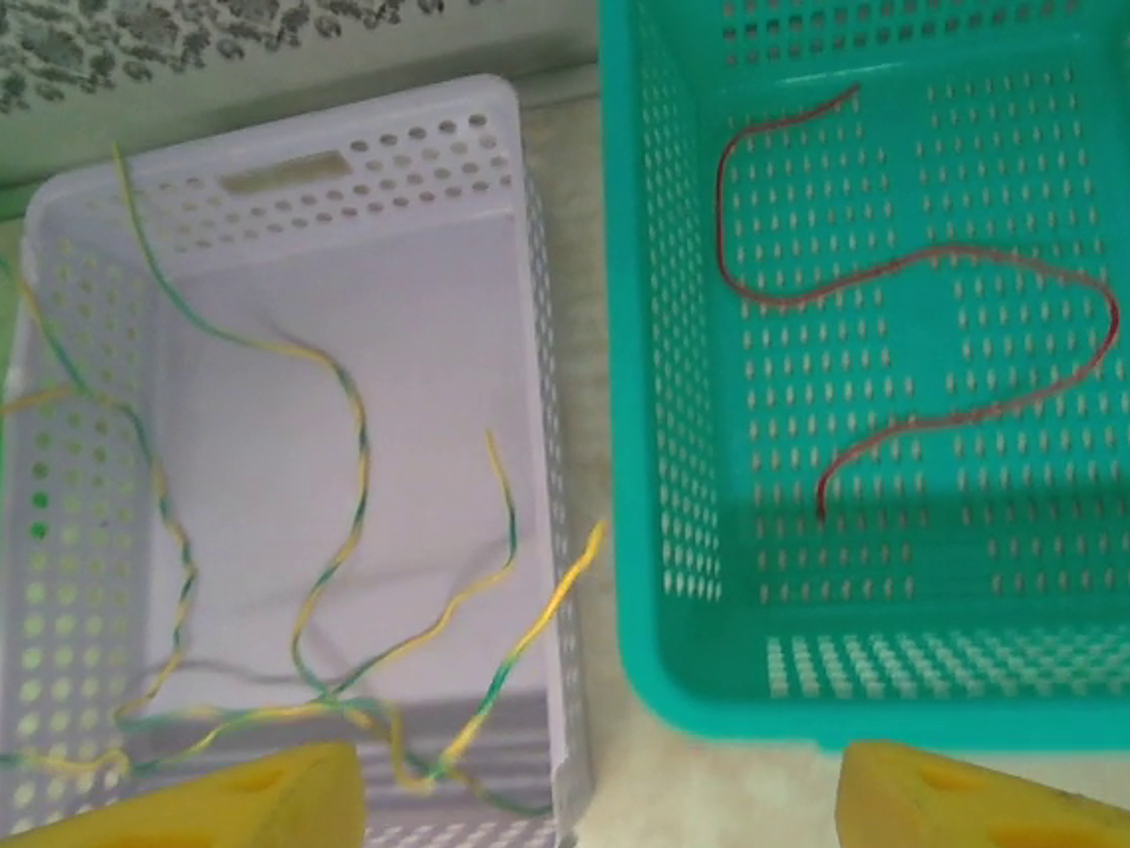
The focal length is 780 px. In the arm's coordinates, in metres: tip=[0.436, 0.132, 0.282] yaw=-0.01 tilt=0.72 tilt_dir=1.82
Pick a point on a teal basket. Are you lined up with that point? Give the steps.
Teal basket: pixel (1007, 584)
Where the gripper would land if it went straight down: (712, 714)
Gap right in the picture ~ 0.121 m
Gap up in the picture ~ 0.048 m
Picture right, in the arm's axes = (cos(yaw), sin(yaw)) = (cos(-0.01), sin(-0.01)) = (1.000, -0.010)
Picture up, in the arm's axes = (-sin(yaw), cos(yaw)) = (0.010, 1.000)
Move = gap right * picture right + gap up * picture up = 0.121 * (1.000, -0.010) + 0.048 * (0.010, 1.000) = (0.121, 0.047) m
New position = tip + move = (0.436, 0.132) + (0.121, 0.047) = (0.557, 0.179) m
Distance to move = sqrt(0.121**2 + 0.047**2) = 0.130 m
Lined up (within 0.02 m)? 0.130 >= 0.02, so no
